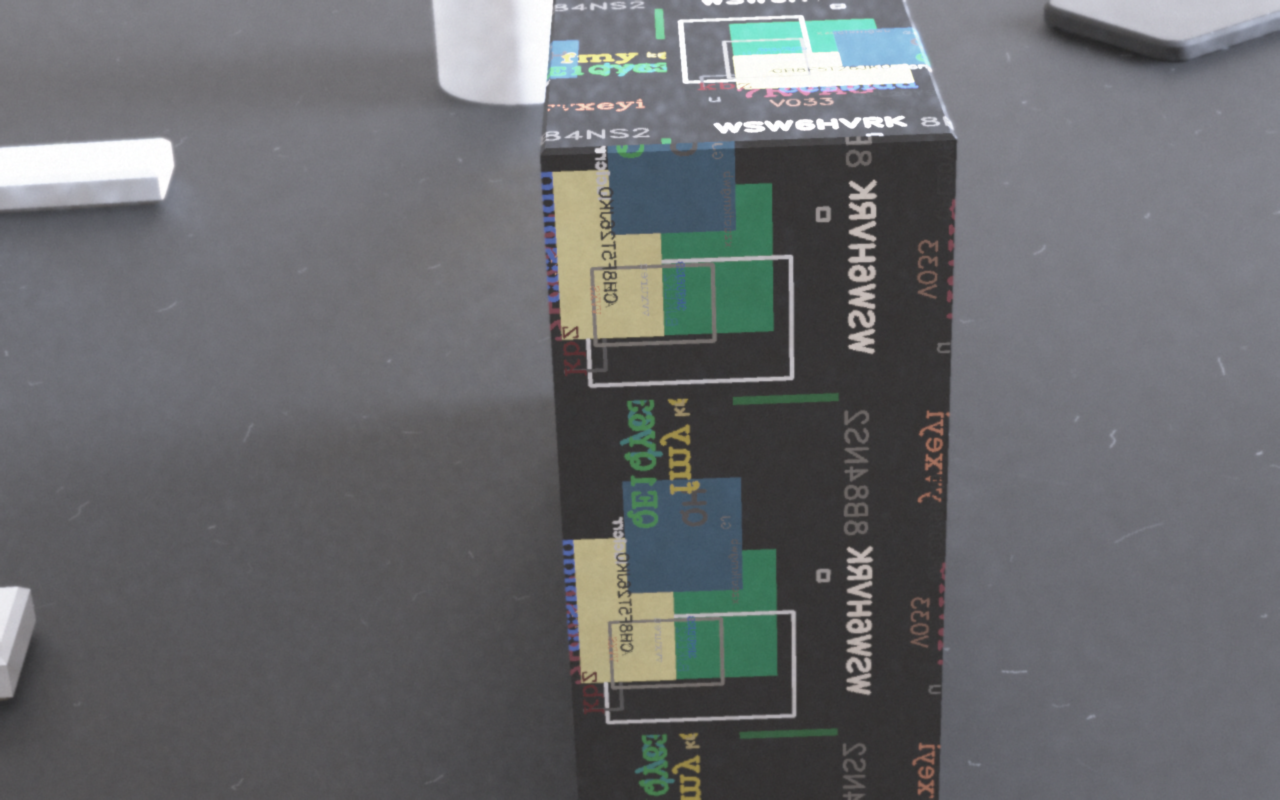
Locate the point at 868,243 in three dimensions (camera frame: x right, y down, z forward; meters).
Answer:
(0.034, -0.023, 0.342)

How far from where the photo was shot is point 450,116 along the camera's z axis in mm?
798

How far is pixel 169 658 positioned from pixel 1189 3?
50.8 cm

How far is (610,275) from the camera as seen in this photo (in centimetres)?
34.4

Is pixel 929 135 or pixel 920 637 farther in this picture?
pixel 920 637

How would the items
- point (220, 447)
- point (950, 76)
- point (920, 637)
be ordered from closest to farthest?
point (920, 637) → point (220, 447) → point (950, 76)

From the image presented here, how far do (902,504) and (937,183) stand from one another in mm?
54

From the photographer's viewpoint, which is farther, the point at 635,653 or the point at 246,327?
the point at 246,327

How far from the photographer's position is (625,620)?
0.371m

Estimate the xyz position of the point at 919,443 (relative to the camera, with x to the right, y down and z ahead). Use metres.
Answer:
(0.043, 0.007, 0.357)

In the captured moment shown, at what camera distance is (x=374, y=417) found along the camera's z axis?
598 millimetres

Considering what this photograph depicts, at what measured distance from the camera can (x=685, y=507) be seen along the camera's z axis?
14.24 inches

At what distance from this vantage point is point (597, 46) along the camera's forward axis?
37.6cm

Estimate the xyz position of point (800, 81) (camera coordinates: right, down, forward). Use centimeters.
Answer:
(2.5, -4.9, 35.7)

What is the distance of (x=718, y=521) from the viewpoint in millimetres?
363

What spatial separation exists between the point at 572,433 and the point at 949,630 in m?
0.169

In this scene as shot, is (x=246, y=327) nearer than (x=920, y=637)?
No

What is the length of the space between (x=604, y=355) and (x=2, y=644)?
0.644ft

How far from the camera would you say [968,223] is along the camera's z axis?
27.47 inches

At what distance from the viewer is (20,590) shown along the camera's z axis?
0.506m

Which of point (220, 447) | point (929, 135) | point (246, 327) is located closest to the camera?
point (929, 135)

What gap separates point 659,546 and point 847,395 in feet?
0.128
